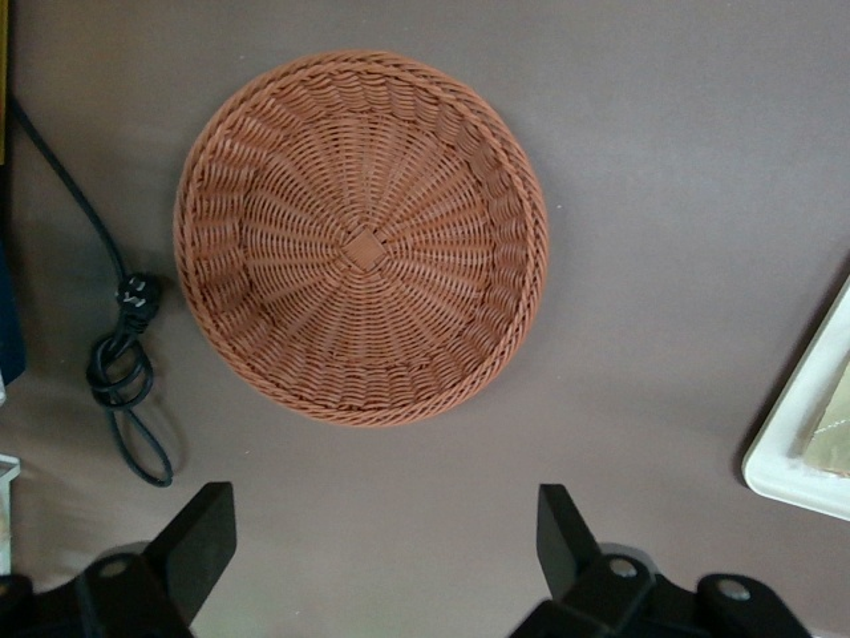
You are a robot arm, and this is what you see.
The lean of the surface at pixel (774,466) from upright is 89 deg.
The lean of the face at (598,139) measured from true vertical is 90 deg.
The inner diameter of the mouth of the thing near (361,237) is 27 centimetres.
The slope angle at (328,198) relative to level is 3 deg.
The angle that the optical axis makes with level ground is 73 deg.
